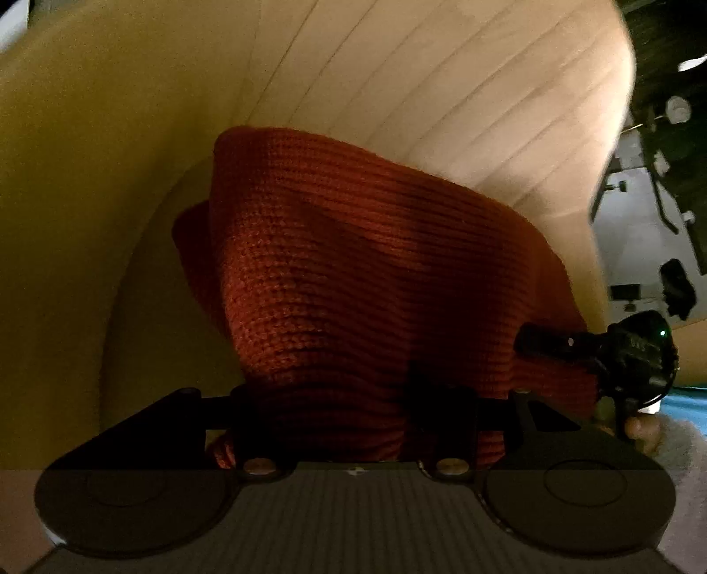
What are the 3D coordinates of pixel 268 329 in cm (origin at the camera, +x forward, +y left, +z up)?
(8.9, 2.5, -1.1)

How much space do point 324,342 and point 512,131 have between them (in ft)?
1.003

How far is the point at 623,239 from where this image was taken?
1316mm

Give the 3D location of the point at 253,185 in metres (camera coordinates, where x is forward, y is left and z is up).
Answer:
(0.102, 0.034, 0.034)

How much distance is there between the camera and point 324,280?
0.099 m

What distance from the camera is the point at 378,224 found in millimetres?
125

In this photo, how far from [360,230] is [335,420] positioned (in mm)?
68

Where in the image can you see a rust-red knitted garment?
(354,274)

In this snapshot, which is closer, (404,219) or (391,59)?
(404,219)

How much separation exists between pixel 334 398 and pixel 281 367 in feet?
0.056

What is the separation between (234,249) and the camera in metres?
0.095

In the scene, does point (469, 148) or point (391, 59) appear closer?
point (391, 59)

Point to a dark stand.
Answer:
[654,190]

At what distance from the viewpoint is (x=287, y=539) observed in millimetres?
40

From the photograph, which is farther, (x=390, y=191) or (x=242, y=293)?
(x=390, y=191)

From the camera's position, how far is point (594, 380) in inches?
8.12

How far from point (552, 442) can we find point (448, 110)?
0.296m

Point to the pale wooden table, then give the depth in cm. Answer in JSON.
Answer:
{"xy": [442, 88], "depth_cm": 25.4}

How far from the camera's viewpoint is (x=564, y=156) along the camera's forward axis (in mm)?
286

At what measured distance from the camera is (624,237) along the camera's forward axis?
51.38 inches
